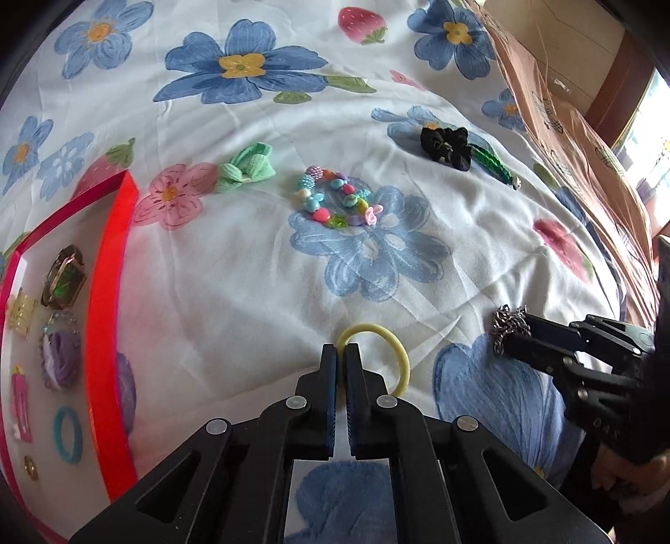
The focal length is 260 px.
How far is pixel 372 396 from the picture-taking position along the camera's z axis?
8.6 cm

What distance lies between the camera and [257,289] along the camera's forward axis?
0.529ft

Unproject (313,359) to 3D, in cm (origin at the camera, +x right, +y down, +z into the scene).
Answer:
(-1.3, 4.0, 13.9)

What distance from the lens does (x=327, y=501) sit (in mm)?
96

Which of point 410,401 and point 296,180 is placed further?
point 296,180

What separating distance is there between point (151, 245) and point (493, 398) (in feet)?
0.858

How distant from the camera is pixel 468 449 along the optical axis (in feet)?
0.178

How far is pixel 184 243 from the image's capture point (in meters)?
0.168

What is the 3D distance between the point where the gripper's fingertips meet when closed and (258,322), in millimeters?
52

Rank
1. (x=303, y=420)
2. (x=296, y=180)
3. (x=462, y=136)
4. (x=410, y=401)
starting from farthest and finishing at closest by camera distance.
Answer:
1. (x=462, y=136)
2. (x=296, y=180)
3. (x=410, y=401)
4. (x=303, y=420)

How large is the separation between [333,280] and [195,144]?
20.9 cm

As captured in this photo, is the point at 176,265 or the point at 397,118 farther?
the point at 397,118

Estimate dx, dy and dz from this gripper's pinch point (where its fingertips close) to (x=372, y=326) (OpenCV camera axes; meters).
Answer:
(0.019, -0.012, 0.013)

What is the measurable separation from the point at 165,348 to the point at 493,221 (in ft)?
0.956

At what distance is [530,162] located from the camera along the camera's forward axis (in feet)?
1.421

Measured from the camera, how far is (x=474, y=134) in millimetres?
326

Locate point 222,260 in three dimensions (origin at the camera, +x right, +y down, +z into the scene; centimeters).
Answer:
(-7.9, -1.7, 16.6)

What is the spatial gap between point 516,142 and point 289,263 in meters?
0.632

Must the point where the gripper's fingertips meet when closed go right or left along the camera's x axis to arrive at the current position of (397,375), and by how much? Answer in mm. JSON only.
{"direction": "right", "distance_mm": 33}

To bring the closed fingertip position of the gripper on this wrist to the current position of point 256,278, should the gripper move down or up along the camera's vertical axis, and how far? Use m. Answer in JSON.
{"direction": "up", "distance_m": 0.039}

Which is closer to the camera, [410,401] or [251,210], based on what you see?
[410,401]

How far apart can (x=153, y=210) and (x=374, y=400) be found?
222 mm

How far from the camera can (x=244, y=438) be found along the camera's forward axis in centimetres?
6.5

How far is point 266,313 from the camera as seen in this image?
0.153m

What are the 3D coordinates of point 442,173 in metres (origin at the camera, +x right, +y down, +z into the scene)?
(0.107, -0.114, 0.236)

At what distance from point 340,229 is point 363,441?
14.8cm

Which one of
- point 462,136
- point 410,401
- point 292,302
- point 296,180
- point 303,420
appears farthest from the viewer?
point 462,136
